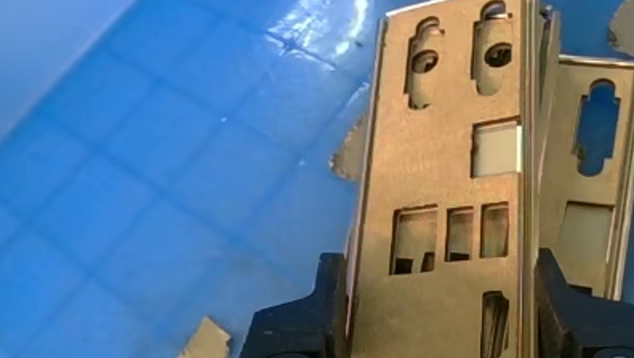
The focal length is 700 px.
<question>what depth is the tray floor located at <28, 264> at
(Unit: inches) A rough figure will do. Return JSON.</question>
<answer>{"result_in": 9}</answer>
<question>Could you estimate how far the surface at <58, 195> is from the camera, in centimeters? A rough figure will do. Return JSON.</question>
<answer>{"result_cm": 24}</answer>
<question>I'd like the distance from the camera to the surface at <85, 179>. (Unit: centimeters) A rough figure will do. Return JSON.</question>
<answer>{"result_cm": 24}</answer>
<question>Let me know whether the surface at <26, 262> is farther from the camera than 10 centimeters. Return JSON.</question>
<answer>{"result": true}</answer>
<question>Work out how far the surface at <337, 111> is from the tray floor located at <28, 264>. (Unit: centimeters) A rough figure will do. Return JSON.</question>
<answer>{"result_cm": 11}</answer>
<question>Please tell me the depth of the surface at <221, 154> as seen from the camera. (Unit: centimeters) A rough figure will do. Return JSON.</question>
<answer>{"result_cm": 23}</answer>
